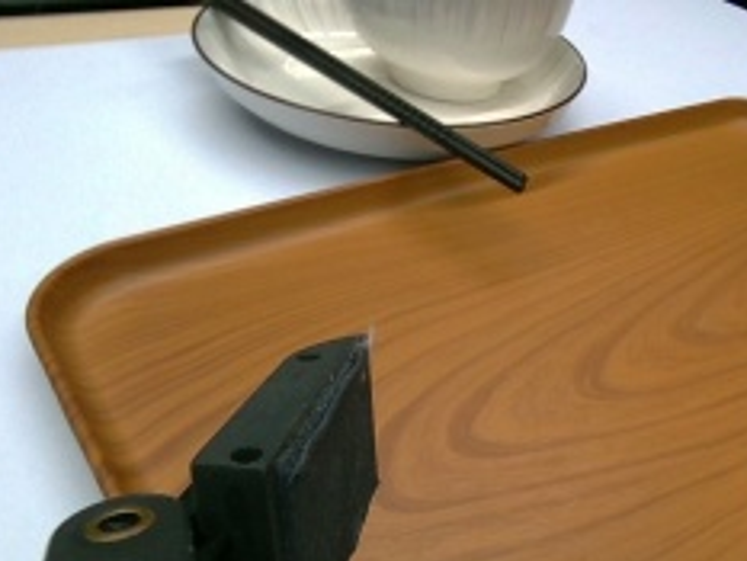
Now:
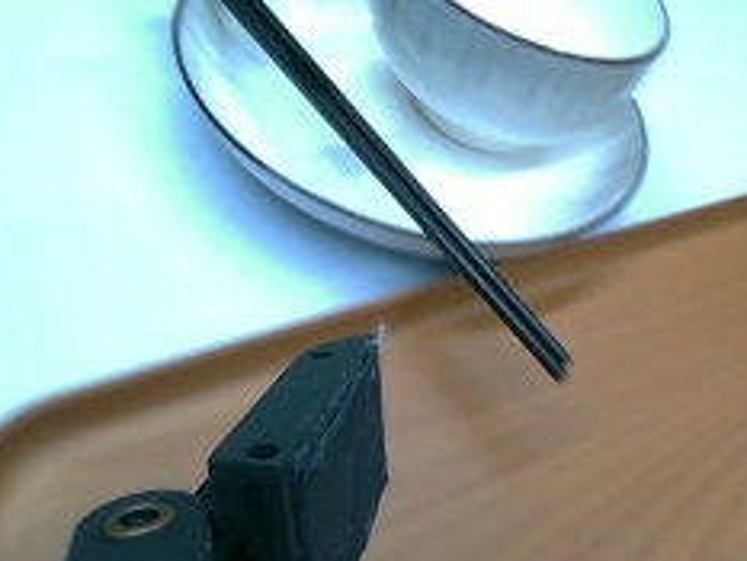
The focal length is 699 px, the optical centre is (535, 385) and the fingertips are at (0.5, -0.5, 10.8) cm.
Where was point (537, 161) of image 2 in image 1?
[497, 102]
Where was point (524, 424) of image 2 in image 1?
[504, 258]
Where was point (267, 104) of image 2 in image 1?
[261, 65]
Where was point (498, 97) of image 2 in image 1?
[445, 35]
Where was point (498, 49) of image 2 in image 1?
out of view
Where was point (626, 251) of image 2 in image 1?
[585, 150]
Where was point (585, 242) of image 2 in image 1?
[544, 139]
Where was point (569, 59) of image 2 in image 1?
out of view
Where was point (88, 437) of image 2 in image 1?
[137, 277]
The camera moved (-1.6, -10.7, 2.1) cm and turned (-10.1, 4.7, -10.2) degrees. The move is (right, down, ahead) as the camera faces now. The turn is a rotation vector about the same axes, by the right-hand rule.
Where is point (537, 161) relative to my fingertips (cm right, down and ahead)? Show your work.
Match in image 1: (497, 102)
Lens distortion: small
Without the rotation = (497, 102) rotated by (10.1, -4.7, 10.2) degrees = (501, -64)
Parallax in y = -64 - 161 = -225 px
Pixels from centre = -64 - 385 = -449 px
Depth = (focal length * move down - pixels from centre * move ahead) / parallax = (699 * (-10.7) - (-449) * 2.1) / (-225) = (-7479.3 - (-942.9)) / (-225) = -6536.4 / (-225) = 29.1 cm
Right of the camera = (x - centre x) * depth / focal length = (537 - 535) * 29.1 / 699 = 0.1 cm
Down from the camera = (y - centre y) * depth / focal length = (161 - 385) * 29.1 / 699 = -9.3 cm
From the fingertips = (right, down, depth) - fingertips = (0.1, -9.3, 29.1) - (0.5, -0.5, 10.8) = (-0.4, -8.8, 18.3) cm
Between the fingers? no
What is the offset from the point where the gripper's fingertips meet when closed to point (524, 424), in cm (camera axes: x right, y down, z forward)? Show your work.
Match in image 1: (504, 258)
Lens distortion: small
Without the rotation = (504, 258) rotated by (10.1, -4.7, 10.2) degrees = (479, 115)
Parallax in y = 115 - 424 = -309 px
Pixels from centre = 115 - 385 = -270 px
Depth = (focal length * move down - pixels from centre * move ahead) / parallax = (699 * (-10.7) - (-270) * 2.1) / (-309) = (-7479.3 - (-567)) / (-309) = -6912.3 / (-309) = 22.4 cm
Right of the camera = (x - centre x) * depth / focal length = (524 - 535) * 22.4 / 699 = -0.4 cm
Down from the camera = (y - centre y) * depth / focal length = (424 - 385) * 22.4 / 699 = 1.2 cm
From the fingertips = (right, down, depth) - fingertips = (-0.4, 1.2, 22.4) - (0.5, -0.5, 10.8) = (-0.9, 1.7, 11.6) cm
Between the fingers? no
